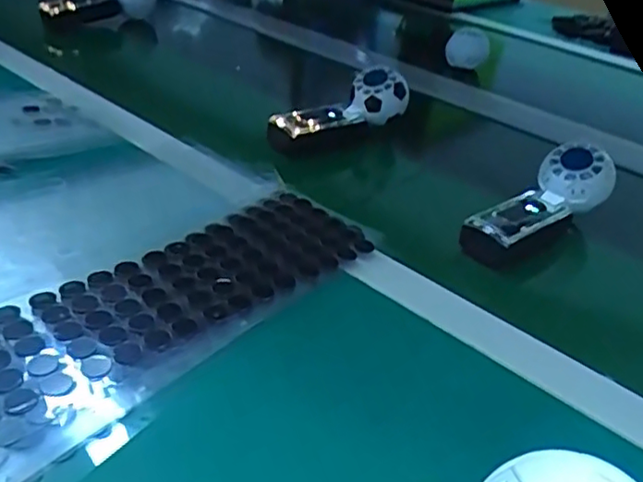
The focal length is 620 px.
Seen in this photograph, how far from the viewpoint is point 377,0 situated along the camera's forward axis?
1317 millimetres

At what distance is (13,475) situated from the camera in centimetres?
29.3

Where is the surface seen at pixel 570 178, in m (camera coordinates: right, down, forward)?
(0.217, -0.054, 0.539)

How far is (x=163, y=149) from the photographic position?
0.578 metres

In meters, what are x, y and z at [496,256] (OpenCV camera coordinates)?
(0.137, 0.012, 0.484)

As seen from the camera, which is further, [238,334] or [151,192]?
[151,192]

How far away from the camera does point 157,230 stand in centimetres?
46.2

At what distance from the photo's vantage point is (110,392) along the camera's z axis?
0.339 metres

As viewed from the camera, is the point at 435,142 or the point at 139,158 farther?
the point at 435,142

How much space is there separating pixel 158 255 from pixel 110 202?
0.285ft

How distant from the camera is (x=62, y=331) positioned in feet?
1.226

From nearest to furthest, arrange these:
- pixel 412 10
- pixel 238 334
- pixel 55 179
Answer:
pixel 238 334
pixel 55 179
pixel 412 10

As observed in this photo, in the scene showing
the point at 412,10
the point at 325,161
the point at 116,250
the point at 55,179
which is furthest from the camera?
the point at 412,10

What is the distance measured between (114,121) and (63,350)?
0.317 meters

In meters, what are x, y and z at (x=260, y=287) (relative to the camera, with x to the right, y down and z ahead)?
(-0.041, 0.032, 0.423)

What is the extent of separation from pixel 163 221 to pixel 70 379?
0.159 m

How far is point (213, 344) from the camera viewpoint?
37.9cm

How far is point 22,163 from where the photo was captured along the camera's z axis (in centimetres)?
54.1

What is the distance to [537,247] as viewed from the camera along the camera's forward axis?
51.0 cm

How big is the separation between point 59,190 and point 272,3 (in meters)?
1.220

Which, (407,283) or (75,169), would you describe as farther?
(75,169)

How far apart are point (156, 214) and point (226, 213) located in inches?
2.12

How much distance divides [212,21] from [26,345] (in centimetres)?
128.2
